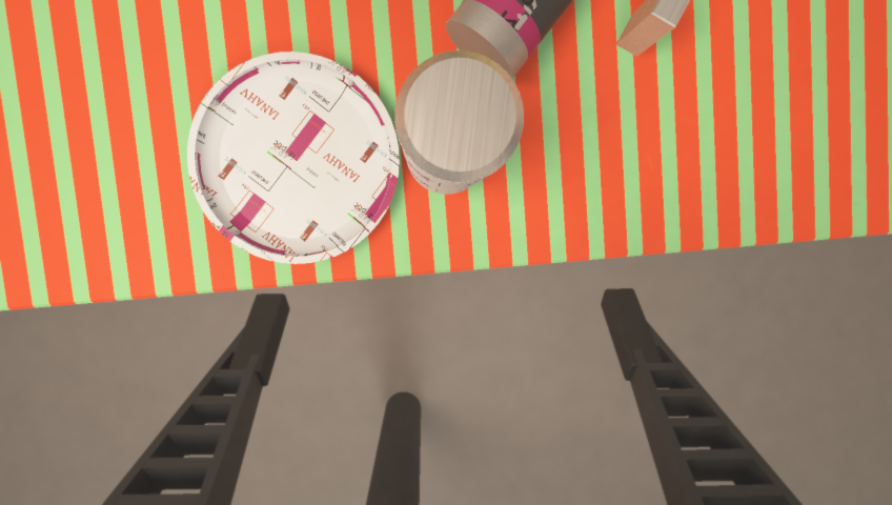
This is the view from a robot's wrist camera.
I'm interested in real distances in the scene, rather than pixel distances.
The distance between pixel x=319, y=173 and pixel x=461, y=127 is 156 millimeters.
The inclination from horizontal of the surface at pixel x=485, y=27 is 6°.
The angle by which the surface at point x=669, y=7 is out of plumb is 90°.
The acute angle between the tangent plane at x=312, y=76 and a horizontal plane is 30°.
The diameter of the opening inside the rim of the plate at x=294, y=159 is 123 millimeters.
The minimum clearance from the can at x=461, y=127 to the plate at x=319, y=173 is 4 millimeters.
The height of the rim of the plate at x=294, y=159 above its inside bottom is 11 millimeters.
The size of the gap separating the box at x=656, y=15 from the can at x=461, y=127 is 107 millimeters.
